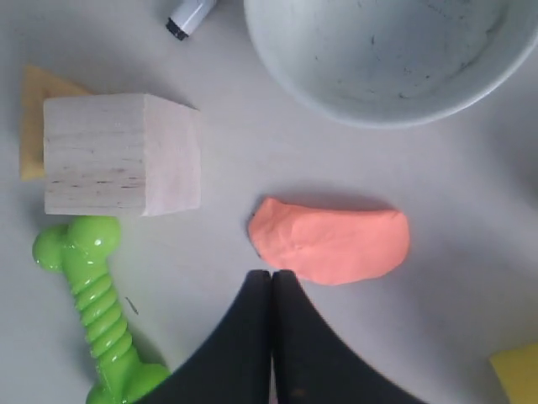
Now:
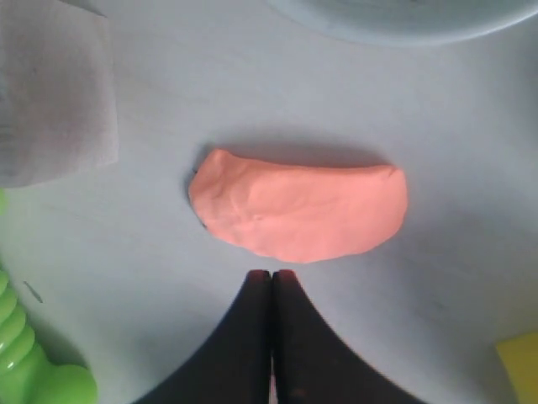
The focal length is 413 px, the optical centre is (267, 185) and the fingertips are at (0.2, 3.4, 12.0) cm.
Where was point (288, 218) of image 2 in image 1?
[320, 248]
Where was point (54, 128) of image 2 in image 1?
[165, 181]
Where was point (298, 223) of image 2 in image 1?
[327, 252]
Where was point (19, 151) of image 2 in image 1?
[148, 193]
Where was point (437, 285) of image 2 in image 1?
[438, 306]
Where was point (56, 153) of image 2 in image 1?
[165, 197]
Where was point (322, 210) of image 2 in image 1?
[344, 242]
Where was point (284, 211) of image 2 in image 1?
[317, 242]
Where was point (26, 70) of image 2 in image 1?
[155, 144]
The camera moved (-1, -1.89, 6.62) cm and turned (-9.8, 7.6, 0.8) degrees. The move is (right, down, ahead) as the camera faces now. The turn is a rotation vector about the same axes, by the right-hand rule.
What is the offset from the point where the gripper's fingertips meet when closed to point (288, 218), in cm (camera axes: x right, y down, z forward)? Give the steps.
Match in image 1: (320, 248)
Lens distortion: small
Corrected for the turn = (320, 248) rotated by (9.8, -7.6, -0.8) degrees = (265, 176)
Disparity in y = 176 - 218 = -42 px
Pixels from centre = 176 - 185 = -9 px
Depth = (focal length * move down - pixels from centre * move ahead) / disparity = (413 * (-1.89) - (-9) * 6.62) / (-42) = (-780.57 - (-59.58)) / (-42) = -720.99 / (-42) = 17.2 cm
Right of the camera = (x - centre x) * depth / focal length = (288 - 267) * 17.2 / 413 = 0.9 cm
Down from the camera = (y - centre y) * depth / focal length = (218 - 185) * 17.2 / 413 = 1.4 cm
From the fingertips = (right, down, depth) - fingertips = (0.9, 1.4, 17.2) - (0.2, 3.4, 12.0) = (0.7, -2.0, 5.2) cm
Would closing now pinch that exact spot? no
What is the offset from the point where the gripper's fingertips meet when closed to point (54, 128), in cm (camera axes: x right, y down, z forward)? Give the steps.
Match in image 1: (165, 181)
Lens distortion: small
Corrected for the turn = (165, 181) rotated by (9.8, -7.6, -0.8) degrees = (102, 110)
Disparity in x = 102 - 54 = 48 px
Pixels from centre = 102 - 267 = -165 px
Depth = (focal length * move right - pixels from centre * move ahead) / disparity = (413 * (-1) - (-165) * 6.62) / 48 = (-413 - (-1092.3)) / 48 = 679.3 / 48 = 14.2 cm
Right of the camera = (x - centre x) * depth / focal length = (54 - 267) * 14.2 / 413 = -7.3 cm
Down from the camera = (y - centre y) * depth / focal length = (128 - 185) * 14.2 / 413 = -2.0 cm
From the fingertips = (right, down, depth) - fingertips = (-7.3, -2.0, 14.2) - (0.2, 3.4, 12.0) = (-7.5, -5.4, 2.2) cm
Would closing now pinch that exact spot? no
